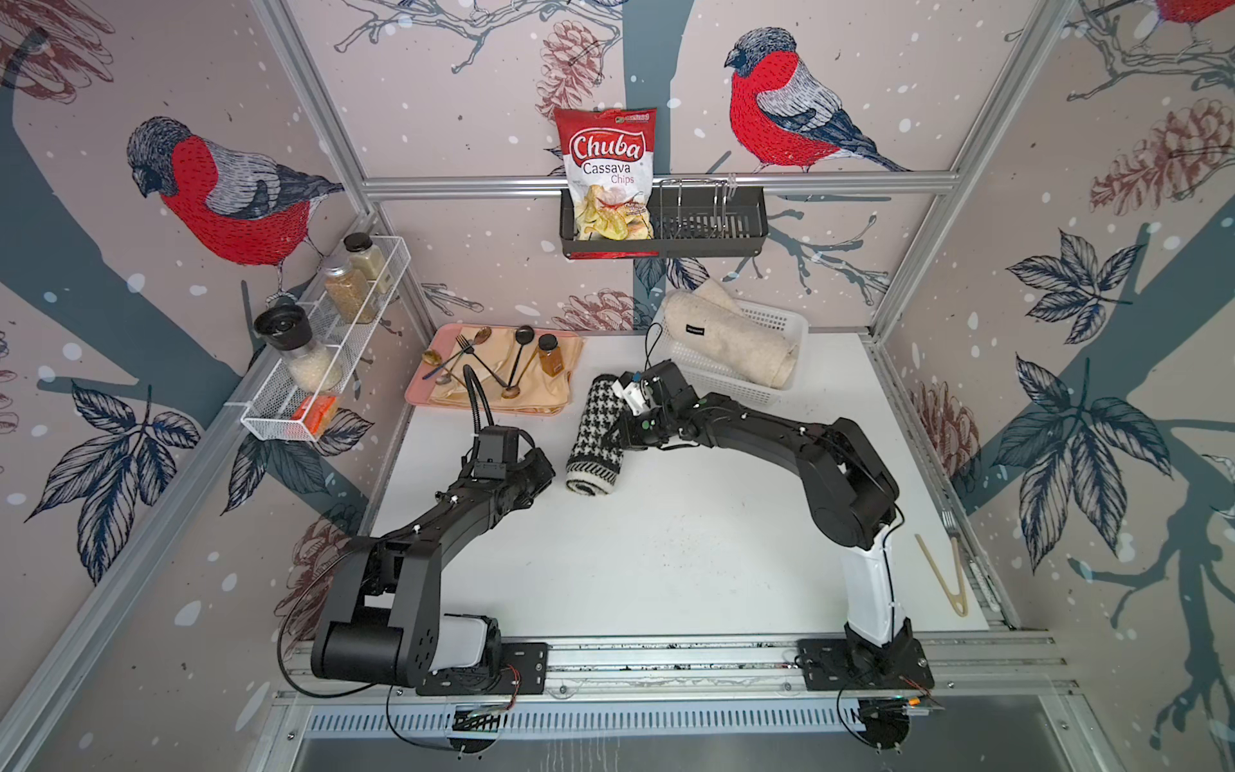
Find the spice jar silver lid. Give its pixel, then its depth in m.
(349, 291), 0.763 m
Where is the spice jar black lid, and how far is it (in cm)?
(364, 257), 82.1 cm
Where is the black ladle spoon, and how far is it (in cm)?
(525, 335), 121.6 cm
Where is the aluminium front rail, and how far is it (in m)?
(646, 671), 0.758 m
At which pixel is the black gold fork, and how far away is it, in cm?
(463, 343), 120.2 cm
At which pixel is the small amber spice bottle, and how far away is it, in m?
(551, 363), 1.099 m
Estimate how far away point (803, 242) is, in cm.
111.2
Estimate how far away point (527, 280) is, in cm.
115.8
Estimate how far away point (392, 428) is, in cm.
110.1
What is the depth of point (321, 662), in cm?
42.1
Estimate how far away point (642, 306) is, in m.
1.230
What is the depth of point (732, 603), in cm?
82.4
